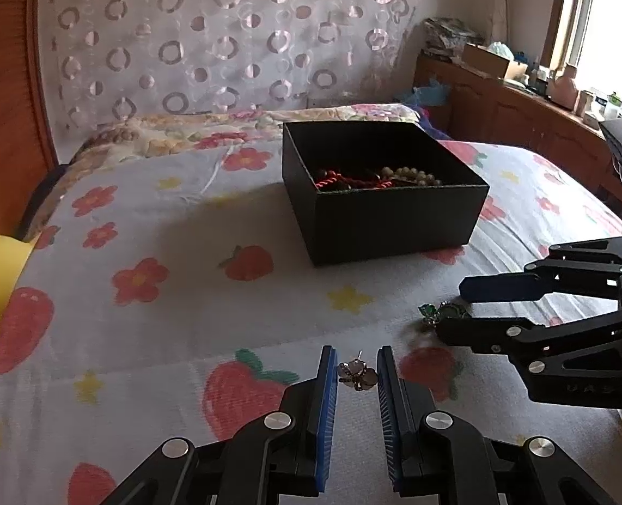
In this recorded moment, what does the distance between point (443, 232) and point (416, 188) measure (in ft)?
0.17

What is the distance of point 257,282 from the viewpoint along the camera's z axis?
21.2 centimetres

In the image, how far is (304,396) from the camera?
86 millimetres

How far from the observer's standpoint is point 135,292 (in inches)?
7.91

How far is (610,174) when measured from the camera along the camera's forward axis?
90.2 cm

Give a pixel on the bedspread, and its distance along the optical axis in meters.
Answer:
(151,251), 0.232 meters

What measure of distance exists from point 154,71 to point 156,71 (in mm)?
10

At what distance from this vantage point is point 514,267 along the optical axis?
229 mm

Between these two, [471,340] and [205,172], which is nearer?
[471,340]

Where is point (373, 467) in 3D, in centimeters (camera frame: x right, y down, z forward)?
(2.5, 9.5, 12.4)

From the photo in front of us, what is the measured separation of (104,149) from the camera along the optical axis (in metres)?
0.97

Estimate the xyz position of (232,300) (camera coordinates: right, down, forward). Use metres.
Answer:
(-0.048, 0.028, 0.199)

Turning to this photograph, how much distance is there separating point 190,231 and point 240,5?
1.91 meters

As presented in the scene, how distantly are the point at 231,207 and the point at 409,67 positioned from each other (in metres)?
2.23

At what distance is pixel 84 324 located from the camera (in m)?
0.18

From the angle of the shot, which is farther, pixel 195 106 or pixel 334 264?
pixel 195 106

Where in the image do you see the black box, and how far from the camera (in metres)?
(386,207), 0.201 metres

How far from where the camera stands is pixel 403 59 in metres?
1.94

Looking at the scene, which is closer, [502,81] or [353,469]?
[353,469]

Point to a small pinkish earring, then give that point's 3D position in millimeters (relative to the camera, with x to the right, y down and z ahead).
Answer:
(357, 373), at (17, 46, 120)
